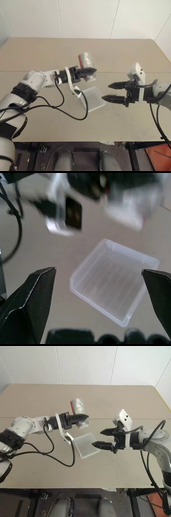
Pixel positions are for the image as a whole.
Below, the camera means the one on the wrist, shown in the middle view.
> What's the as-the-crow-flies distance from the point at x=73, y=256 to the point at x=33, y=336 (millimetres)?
around 238 mm
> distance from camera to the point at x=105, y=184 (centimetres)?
around 15.4 cm
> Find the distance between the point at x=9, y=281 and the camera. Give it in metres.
around 0.295 m
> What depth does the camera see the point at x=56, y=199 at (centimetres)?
around 16.3 cm
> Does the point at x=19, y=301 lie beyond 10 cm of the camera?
no
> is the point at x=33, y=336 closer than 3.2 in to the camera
yes
